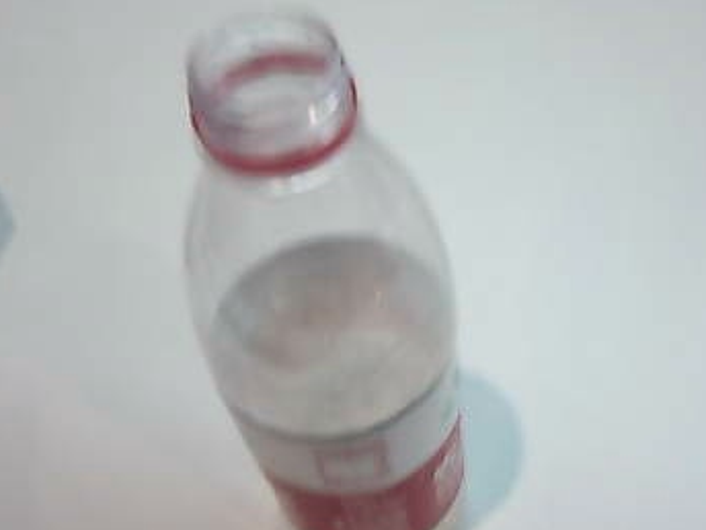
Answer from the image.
depth from camera for the surface at (278, 315)
(in inches) A rough figure will do. Number only. -> 9
depth from camera for the surface at (540, 103)
(in inches) A rough figure will do. Number only. -> 18
depth from camera for the surface at (161, 245)
(in inches) A rough figure will do. Number only. -> 17
depth from camera for the surface at (403, 397)
(in inches) A rough figure will do. Number only. -> 9
depth from camera for the surface at (157, 17)
(in inches) A rough figure will do. Number only. -> 21
depth from camera for the surface at (676, 459)
(in inches) A rough figure will do. Number only. -> 14
Quick sanity check: the surface at (239, 44) more than 4 inches out from the camera? -> yes
What's the as-the-crow-flies distance from the surface at (157, 17) to the surface at (278, 315)? (in inches) A rough figure will do. Number only. -> 14
